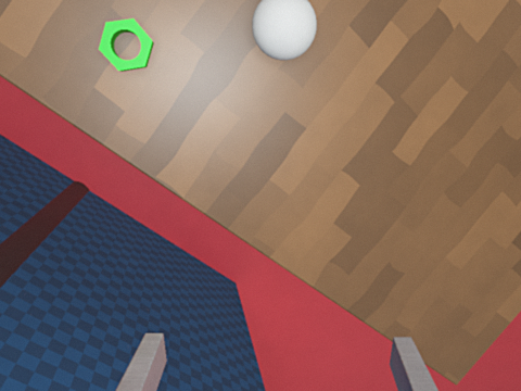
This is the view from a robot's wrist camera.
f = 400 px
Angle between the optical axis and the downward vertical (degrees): 18
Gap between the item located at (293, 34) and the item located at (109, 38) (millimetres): 86
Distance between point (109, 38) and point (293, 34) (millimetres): 154
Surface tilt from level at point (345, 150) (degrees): 0
